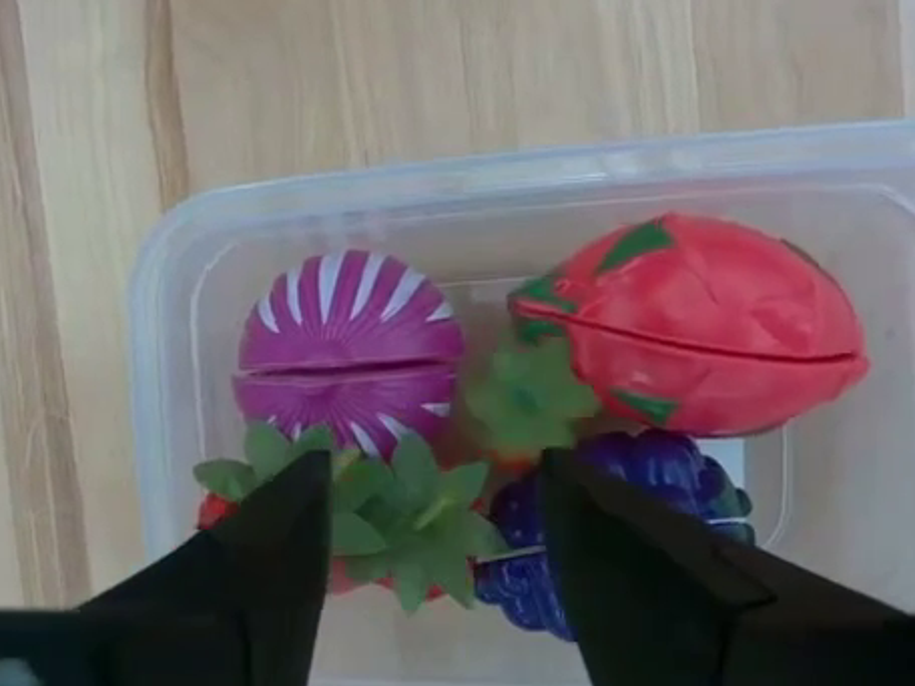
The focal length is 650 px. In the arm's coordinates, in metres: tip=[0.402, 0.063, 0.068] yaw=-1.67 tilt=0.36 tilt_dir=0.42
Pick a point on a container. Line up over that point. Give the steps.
Container: at (879, 482)
Going straight down, the gripper lands at: (448, 439)
Offset right in the picture ≈ 0.109 m
Offset up in the picture ≈ -0.014 m
Picture right, in the arm's axes = (cos(yaw), sin(yaw)) = (cos(-1.67), sin(-1.67)) = (-0.099, -0.995)
Picture up, in the arm's axes = (-sin(yaw), cos(yaw)) = (0.995, -0.099)
Move = offset right * picture right + offset up * picture up = 0.109 * (-0.099, -0.995) + (-0.014) * (0.995, -0.099) = (-0.025, -0.107) m
Goal = tip + move = (0.402, 0.063) + (-0.025, -0.107) = (0.377, -0.044) m
Distance to move = sqrt((-0.025)^2 + (-0.107)^2) = 0.110 m
Lined up before moving (within 0.02 m)? 0.110 >= 0.02, so no
